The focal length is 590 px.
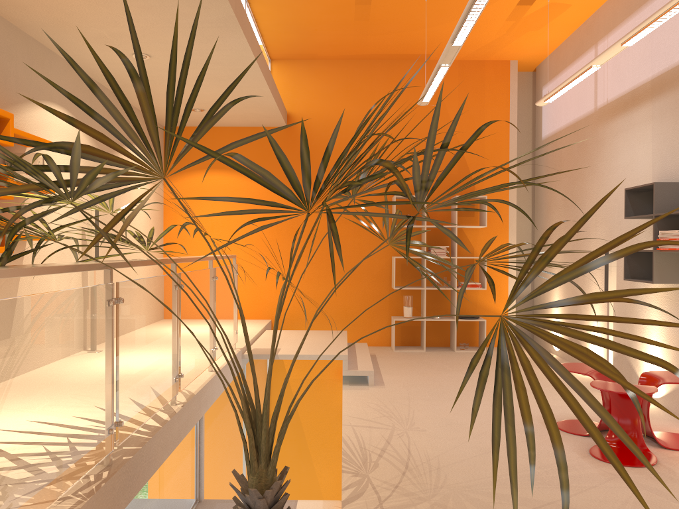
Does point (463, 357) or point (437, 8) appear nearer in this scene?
point (437, 8)

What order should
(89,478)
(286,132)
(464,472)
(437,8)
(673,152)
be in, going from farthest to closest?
(286,132), (437,8), (673,152), (464,472), (89,478)

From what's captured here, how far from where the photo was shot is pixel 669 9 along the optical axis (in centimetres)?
364

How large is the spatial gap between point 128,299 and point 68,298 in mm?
607

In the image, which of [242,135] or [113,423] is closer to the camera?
[113,423]

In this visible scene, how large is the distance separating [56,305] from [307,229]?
5912mm

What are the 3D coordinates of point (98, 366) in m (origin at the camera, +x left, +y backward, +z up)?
(0.99, -2.41, -0.46)

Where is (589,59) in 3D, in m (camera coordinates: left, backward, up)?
(-2.72, -6.40, 2.13)

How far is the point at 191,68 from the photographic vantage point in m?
5.36

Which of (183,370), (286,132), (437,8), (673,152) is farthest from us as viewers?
(286,132)

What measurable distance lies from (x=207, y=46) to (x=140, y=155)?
3093 millimetres

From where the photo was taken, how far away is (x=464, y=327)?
7911mm

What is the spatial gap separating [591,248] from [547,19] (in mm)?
2566

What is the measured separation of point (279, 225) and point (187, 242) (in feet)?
4.12

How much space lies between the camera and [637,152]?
5334 mm

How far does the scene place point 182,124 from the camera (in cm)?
206

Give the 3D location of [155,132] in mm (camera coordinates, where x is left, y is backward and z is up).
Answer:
(616, -1970, 408)

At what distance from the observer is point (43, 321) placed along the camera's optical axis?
1.97 meters

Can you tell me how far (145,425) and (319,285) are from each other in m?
4.83

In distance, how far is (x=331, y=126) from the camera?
7899 millimetres

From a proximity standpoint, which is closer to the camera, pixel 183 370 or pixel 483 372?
pixel 483 372

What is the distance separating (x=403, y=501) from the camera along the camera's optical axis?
3066mm

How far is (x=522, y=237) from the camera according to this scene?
8395 millimetres
